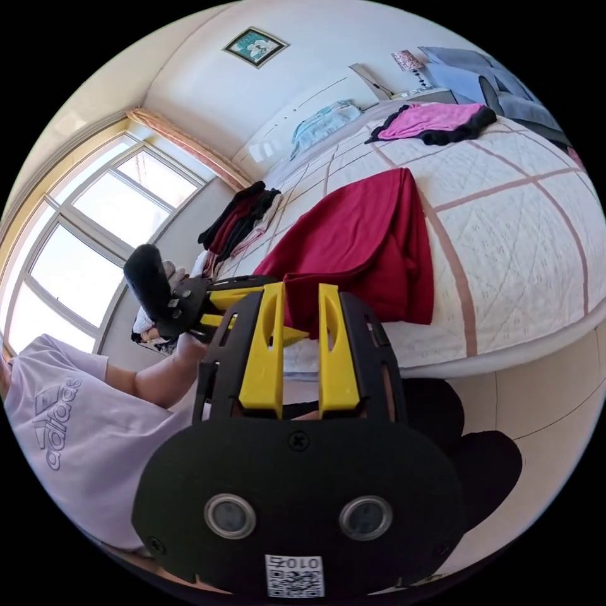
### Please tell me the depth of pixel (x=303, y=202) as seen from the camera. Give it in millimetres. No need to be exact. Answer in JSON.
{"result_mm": 490}

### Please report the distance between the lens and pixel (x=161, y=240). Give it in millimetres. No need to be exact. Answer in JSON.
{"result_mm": 1236}

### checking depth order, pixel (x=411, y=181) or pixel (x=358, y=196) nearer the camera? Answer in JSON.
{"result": "pixel (x=411, y=181)"}

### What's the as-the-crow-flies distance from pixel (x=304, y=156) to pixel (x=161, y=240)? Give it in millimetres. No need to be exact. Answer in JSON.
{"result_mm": 1427}

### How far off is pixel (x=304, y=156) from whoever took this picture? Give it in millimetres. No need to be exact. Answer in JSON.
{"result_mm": 1076}

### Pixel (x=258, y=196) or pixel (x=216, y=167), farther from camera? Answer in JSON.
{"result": "pixel (x=216, y=167)"}

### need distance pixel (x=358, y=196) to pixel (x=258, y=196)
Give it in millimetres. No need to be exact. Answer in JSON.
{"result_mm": 522}

